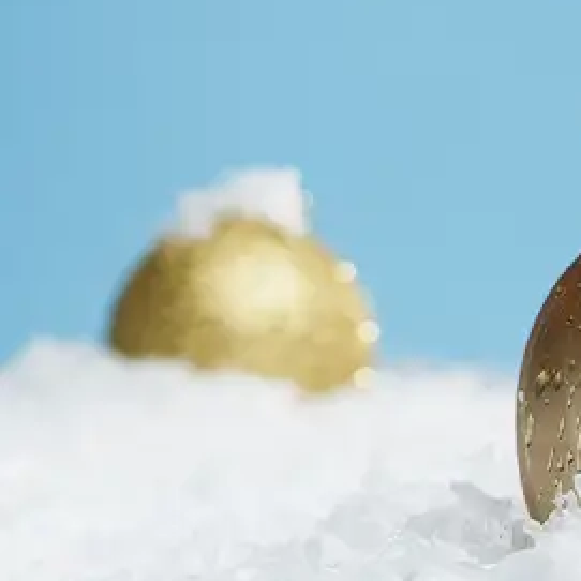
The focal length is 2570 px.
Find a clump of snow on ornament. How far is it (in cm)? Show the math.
Location: (247, 202)
Opposite edges: (176, 213), (309, 196)
Size in the image = sqrt((309 - 176)^2 + (213 - 196)^2) = 134 px
Actual size ≈ 3.1 cm
Depth = focal length * actual size / size in the image = 2570 * 3.1 / 134 = 59.5 cm
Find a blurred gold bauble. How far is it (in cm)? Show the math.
Location: (249, 305)
Opposite edges: (123, 290), (376, 326)
Size in the image = sqrt((376 - 123)^2 + (326 - 290)^2) = 256 px
Actual size ≈ 5.8 cm
Depth = focal length * actual size / size in the image = 2570 * 5.8 / 256 = 58.2 cm
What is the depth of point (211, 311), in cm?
58.0
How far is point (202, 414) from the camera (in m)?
0.558
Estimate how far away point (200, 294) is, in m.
0.582
